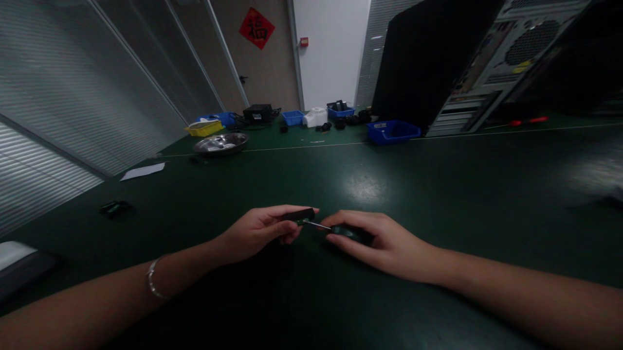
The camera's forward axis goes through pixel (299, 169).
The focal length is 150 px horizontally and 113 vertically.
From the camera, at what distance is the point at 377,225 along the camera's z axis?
169 mm

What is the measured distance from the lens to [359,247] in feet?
0.546

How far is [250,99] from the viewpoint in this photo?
9.089 ft

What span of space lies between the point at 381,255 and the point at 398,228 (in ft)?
0.140

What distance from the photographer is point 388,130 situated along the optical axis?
53.8 cm

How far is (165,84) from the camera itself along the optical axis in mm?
1782

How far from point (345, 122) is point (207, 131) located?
26.44 inches

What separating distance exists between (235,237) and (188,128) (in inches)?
31.82

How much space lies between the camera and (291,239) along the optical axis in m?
0.203

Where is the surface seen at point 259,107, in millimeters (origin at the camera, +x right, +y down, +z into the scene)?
(-223, -452, 836)

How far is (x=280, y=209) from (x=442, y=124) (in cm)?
60.8

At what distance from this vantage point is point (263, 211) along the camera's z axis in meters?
0.207

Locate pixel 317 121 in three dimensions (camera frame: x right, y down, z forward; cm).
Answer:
(8.2, -29.1, 69.6)

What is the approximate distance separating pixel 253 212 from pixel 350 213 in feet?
0.415

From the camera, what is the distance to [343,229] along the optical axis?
19.4 centimetres

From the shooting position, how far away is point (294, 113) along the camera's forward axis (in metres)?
0.841

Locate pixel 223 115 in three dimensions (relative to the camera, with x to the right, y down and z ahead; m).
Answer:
(-0.458, -0.434, 0.916)
